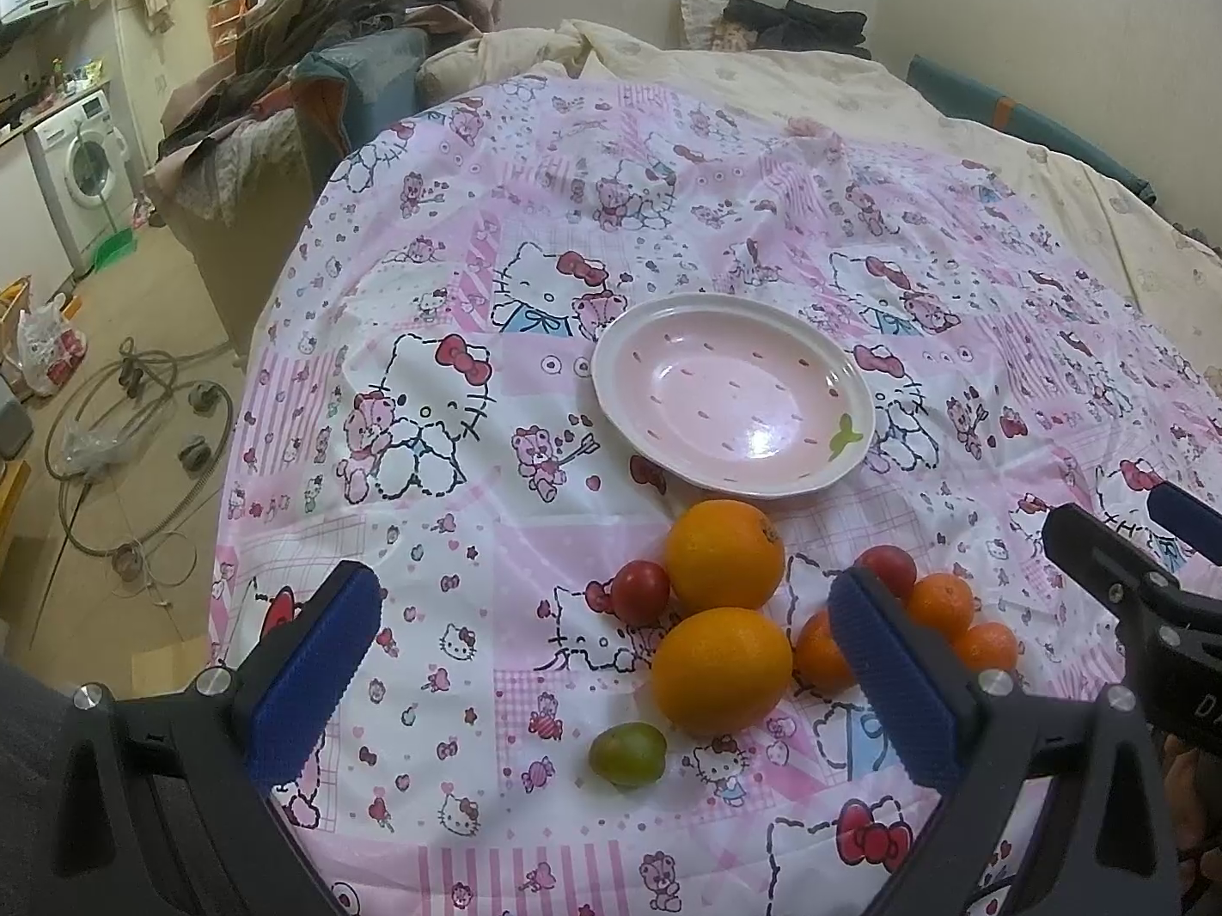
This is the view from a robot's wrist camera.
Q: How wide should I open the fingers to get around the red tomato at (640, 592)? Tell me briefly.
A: Around 2.9cm across.
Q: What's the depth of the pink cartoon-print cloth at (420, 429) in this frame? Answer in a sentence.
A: It's 30.9cm away.
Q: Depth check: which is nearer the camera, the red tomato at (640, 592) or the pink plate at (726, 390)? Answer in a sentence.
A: That's the red tomato.
